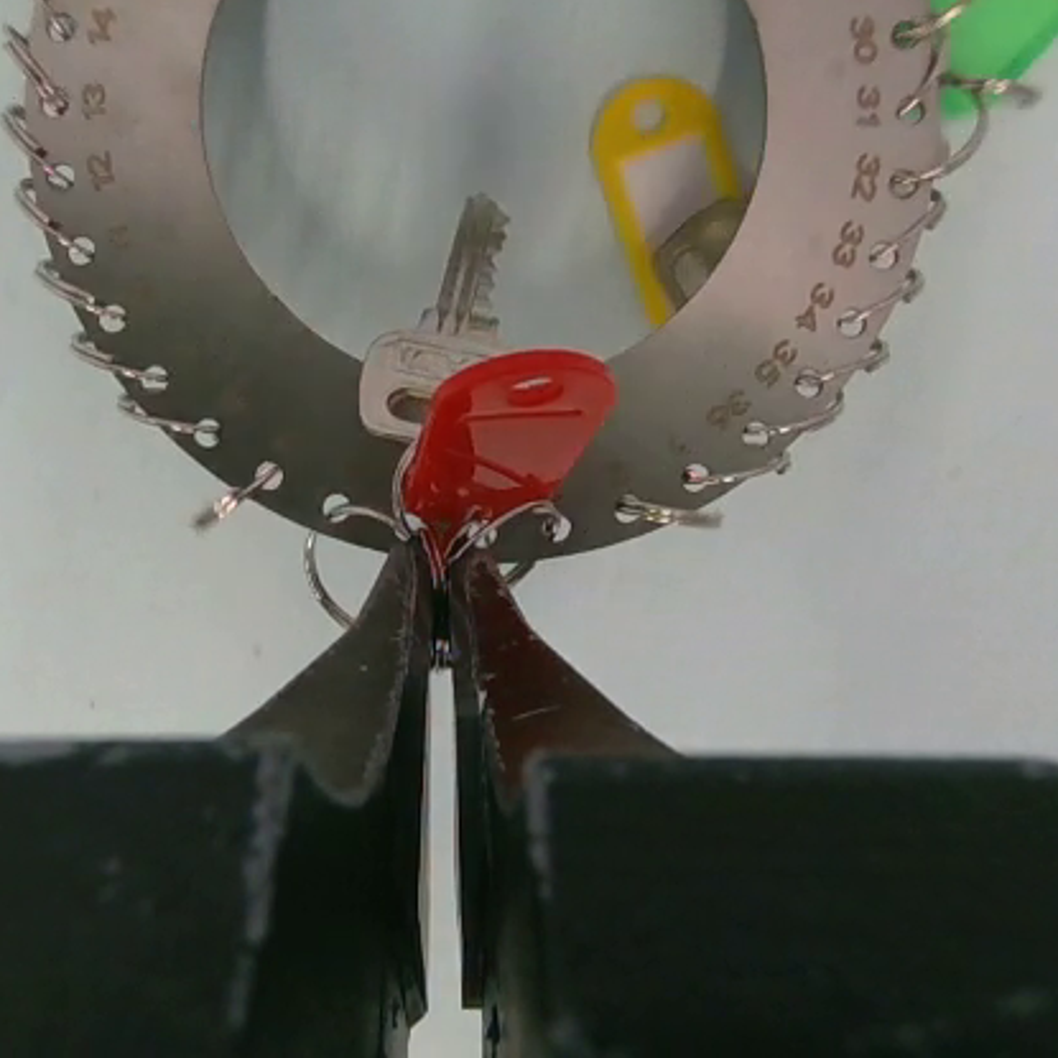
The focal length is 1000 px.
An arm moving in from the image's left side grabs the first object it reaches horizontally. Which is it, the silver key at (409, 363) or the yellow tag at (659, 151)?
Answer:
the silver key
If every pixel's y is replaced by the image height minus y, which side of the yellow tag at (659, 151) does the silver key at (409, 363) land on, left or right?
Answer:
left
